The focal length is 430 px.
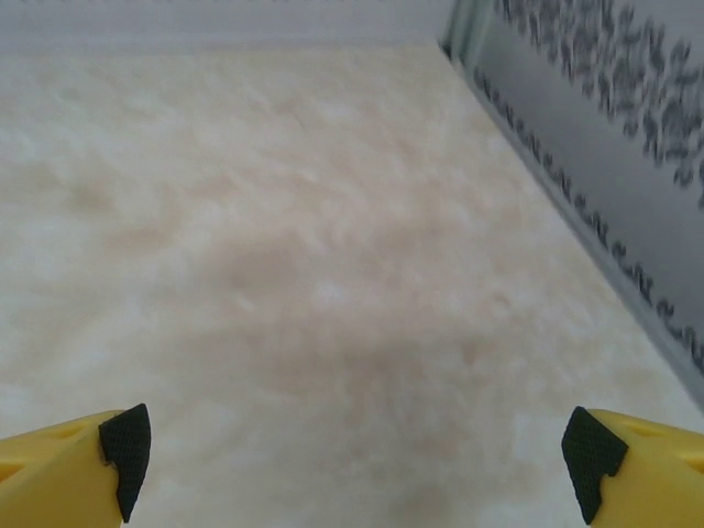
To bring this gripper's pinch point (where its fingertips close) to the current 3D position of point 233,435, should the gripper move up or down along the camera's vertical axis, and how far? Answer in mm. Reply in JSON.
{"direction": "down", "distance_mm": 45}

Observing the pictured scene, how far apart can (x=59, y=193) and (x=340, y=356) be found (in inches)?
9.03

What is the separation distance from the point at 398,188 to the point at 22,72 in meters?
0.36

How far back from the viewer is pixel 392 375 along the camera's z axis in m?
0.23

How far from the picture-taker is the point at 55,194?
0.30 metres

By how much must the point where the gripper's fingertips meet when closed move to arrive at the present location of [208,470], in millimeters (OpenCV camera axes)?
(-66, 57, 103)

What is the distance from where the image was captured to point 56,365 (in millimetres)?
220

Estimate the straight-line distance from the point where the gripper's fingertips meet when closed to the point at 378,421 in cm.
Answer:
13.1

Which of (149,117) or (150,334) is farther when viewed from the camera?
(149,117)

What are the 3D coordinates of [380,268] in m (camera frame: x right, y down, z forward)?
(0.018, 0.000, 0.279)

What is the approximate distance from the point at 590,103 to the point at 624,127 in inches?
1.73

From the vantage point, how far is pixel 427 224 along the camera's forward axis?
30.9 cm

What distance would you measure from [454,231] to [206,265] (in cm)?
17.0

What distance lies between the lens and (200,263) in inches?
10.64

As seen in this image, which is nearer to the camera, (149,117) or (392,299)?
(392,299)

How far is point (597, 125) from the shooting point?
0.36 metres

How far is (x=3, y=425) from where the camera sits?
0.658 feet

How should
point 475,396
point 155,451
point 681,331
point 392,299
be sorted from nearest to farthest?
1. point 155,451
2. point 475,396
3. point 392,299
4. point 681,331

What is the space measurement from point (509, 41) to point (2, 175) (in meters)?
0.49

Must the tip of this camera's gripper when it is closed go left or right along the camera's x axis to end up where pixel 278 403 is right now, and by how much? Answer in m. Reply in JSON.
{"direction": "left", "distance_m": 0.038}

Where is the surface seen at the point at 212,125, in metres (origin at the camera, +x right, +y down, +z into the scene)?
(-0.117, -0.120, 0.361)

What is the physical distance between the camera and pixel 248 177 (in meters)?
0.32

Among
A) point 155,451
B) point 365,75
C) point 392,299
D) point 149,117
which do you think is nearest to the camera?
point 155,451

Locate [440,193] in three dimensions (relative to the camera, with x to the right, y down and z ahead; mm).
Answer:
(68, -58, 332)

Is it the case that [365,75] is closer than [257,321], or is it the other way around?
[257,321]

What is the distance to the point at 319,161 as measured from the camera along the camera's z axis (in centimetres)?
34.4

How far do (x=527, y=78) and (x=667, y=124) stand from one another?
0.573 feet
